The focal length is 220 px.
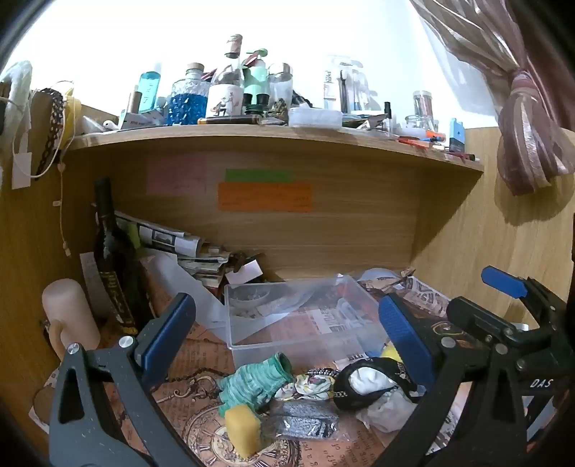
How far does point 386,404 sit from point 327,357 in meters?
0.136

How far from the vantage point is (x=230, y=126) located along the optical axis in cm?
23.4

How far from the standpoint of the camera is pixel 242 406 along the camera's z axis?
0.544ft

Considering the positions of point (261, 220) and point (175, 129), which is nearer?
point (175, 129)

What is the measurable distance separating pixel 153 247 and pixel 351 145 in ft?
1.186

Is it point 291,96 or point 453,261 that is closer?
point 291,96

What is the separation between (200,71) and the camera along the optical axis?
0.252m

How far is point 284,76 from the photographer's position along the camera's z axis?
320mm

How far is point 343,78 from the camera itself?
383 mm

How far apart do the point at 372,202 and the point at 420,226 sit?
16.6 cm

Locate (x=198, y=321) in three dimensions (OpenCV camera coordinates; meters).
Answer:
(-0.161, 0.160, 0.352)

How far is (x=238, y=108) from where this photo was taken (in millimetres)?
267

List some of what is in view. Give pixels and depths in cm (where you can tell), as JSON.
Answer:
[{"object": "dark wine bottle", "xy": [110, 258], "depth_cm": 24.0}, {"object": "cluttered shelf", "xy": [272, 134], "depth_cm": 24.7}, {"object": "floral cloth", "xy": [312, 385], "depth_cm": 22.4}, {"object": "grey glittery pouch", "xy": [303, 418], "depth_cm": 18.2}, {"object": "clear plastic box", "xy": [288, 319]}, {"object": "yellow sponge block", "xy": [242, 426]}]

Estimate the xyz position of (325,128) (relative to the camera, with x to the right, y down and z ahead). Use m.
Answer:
(0.046, -0.126, 0.245)

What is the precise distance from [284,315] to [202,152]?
38.5 cm

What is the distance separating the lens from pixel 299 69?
0.425 m

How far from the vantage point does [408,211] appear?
543 millimetres

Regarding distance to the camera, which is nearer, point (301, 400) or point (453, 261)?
point (301, 400)
